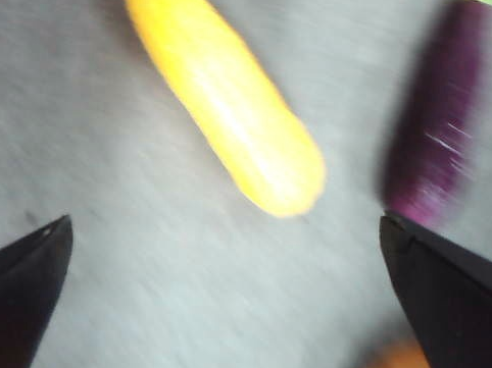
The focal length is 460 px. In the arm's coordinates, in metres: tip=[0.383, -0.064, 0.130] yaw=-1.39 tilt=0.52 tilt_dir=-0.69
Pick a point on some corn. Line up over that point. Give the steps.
Corn: at (222, 91)
Spot straight below the gripper: (139, 182)
Offset right in the picture ≈ 0.030 m
Offset up in the picture ≈ 0.045 m
Picture right, in the arm's axes = (cos(yaw), sin(yaw)) = (cos(-1.39), sin(-1.39)) = (0.180, -0.984)
Picture up, in the arm's axes = (-sin(yaw), cos(yaw)) = (0.984, 0.180)
Move = offset right * picture right + offset up * picture up = 0.030 * (0.180, -0.984) + 0.045 * (0.984, 0.180) = (0.050, -0.021) m
Goal = tip + move = (0.383, -0.064) + (0.050, -0.021) = (0.433, -0.085) m
Length of the move = sqrt(0.050^2 + (-0.021)^2) = 0.054 m
Lined up already (within 0.02 m)? 0.054 >= 0.02, so no
